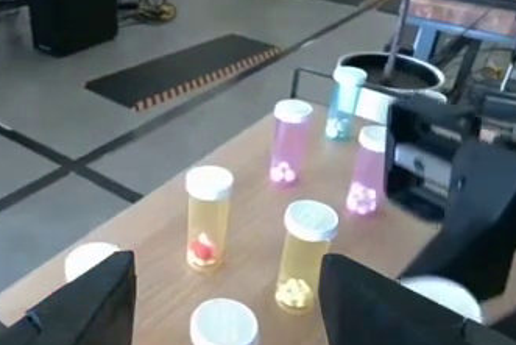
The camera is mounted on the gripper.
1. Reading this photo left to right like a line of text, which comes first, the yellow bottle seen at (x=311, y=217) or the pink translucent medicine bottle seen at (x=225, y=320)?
the pink translucent medicine bottle
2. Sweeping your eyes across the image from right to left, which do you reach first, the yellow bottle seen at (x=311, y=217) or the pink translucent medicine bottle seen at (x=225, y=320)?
the yellow bottle
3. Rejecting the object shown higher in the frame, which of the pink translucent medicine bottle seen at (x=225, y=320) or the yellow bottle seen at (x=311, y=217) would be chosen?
the pink translucent medicine bottle
